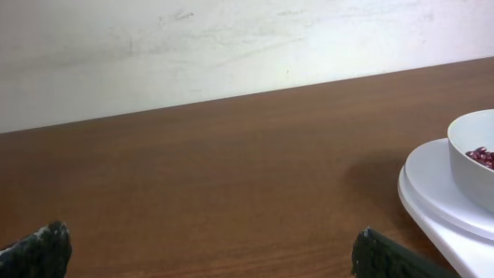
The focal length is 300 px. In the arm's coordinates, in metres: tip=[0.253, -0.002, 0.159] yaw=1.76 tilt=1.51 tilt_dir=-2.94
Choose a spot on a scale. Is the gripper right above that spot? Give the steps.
Scale: at (469, 232)
Where the gripper would land: below the image
Error right in the image: about 0.181 m
Error up in the image: about 0.107 m
Image right, in the arm's axes = (cos(yaw), sin(yaw)) = (cos(1.76), sin(1.76)) = (-0.188, 0.982)
Image up, in the arm's axes = (-sin(yaw), cos(yaw)) = (-0.982, -0.188)
Move = error right * image right + error up * image up = 0.181 * (-0.188, 0.982) + 0.107 * (-0.982, -0.188) = (-0.139, 0.158) m
Target = tip + move = (0.253, -0.002) + (-0.139, 0.158) = (0.114, 0.156) m
Distance to move = sqrt((-0.139)^2 + 0.158^2) = 0.210 m
Lined up (within 0.02 m)? 0.210 >= 0.02, so no
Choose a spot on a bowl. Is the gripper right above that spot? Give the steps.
Bowl: at (483, 129)
Where the gripper would land: below the image
Error right in the image: about 0.241 m
Error up in the image: about 0.189 m
Image right, in the arm's axes = (cos(yaw), sin(yaw)) = (cos(1.76), sin(1.76)) = (-0.188, 0.982)
Image up, in the arm's axes = (-sin(yaw), cos(yaw)) = (-0.982, -0.188)
Move = error right * image right + error up * image up = 0.241 * (-0.188, 0.982) + 0.189 * (-0.982, -0.188) = (-0.231, 0.201) m
Target = tip + move = (0.253, -0.002) + (-0.231, 0.201) = (0.022, 0.199) m
Distance to move = sqrt((-0.231)^2 + 0.201^2) = 0.306 m
Lined up (within 0.02 m)? 0.306 >= 0.02, so no
